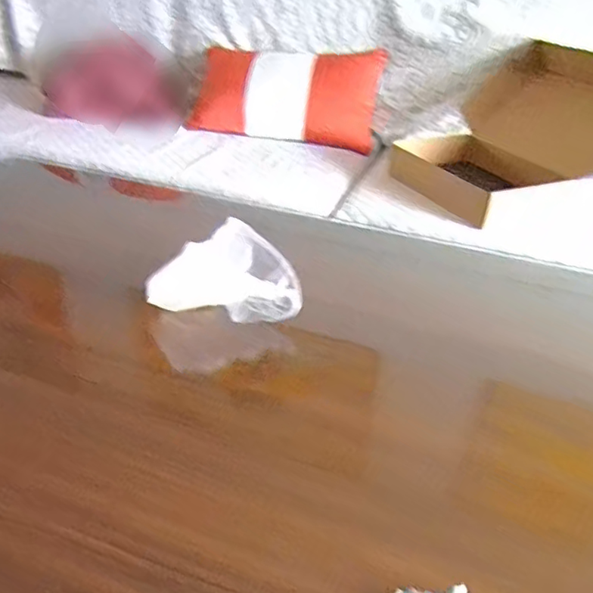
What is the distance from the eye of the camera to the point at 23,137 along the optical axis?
4.942ft

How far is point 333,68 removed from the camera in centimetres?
163.4

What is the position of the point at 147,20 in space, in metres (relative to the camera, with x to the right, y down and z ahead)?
(-0.483, -0.892, 1.841)

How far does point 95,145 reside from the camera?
1493mm

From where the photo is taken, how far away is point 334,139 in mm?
1657

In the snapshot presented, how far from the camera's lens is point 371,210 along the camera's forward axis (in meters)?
1.34

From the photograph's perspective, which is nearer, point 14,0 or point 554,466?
point 554,466

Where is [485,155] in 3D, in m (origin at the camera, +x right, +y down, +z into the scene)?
(0.513, -0.383, 1.547)

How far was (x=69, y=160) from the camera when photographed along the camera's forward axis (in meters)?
1.45

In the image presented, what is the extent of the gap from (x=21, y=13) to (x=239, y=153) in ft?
3.57

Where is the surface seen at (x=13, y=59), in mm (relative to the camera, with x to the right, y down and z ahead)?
(-1019, -853, 2048)

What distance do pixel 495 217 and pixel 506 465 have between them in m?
0.61

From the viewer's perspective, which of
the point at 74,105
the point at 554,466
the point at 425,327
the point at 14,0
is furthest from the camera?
the point at 14,0

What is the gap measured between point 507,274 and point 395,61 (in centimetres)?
103.7

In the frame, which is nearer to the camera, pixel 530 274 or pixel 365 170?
pixel 530 274

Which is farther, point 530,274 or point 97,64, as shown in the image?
point 97,64

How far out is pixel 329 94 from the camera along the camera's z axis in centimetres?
164.1

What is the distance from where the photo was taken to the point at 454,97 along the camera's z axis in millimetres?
1637

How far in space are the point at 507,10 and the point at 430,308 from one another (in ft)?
3.46

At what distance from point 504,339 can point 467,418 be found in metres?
0.13

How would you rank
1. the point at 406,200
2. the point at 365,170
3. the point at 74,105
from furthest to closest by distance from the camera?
the point at 74,105, the point at 365,170, the point at 406,200

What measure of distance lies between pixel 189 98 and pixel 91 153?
1.746 feet

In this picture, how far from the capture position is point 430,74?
5.397 feet
